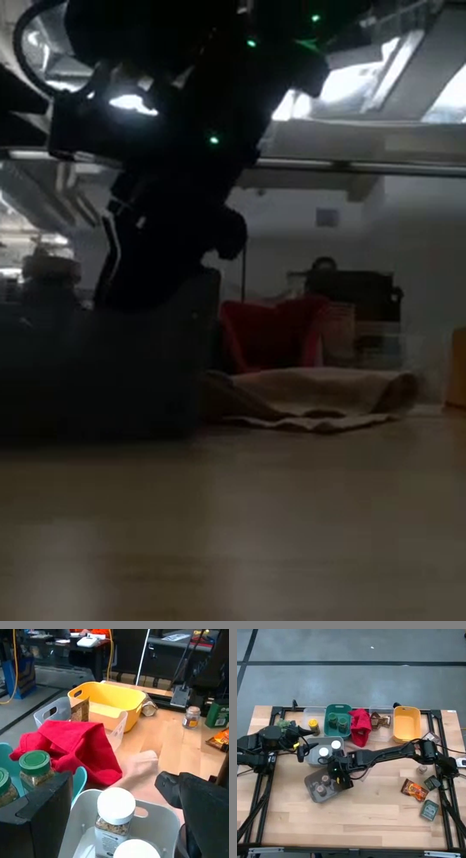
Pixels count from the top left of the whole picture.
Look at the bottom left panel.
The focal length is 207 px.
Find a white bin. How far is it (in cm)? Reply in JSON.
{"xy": [164, 819], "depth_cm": 28.1}
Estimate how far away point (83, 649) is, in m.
2.105
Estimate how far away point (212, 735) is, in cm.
60.2
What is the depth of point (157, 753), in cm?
52.6
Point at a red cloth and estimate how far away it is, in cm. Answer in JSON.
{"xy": [75, 749], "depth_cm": 35.0}
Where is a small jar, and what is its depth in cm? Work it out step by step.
Location: (191, 717)
Edge pixels: (188, 728), (195, 706)
Size in the image = sqrt((195 - 188)^2 + (728 - 706)^2) = 23 px
True size ≈ 6.9 cm
Distance = focal length * true size / size in the image = 207 * 6.9 / 23 = 62.1 cm
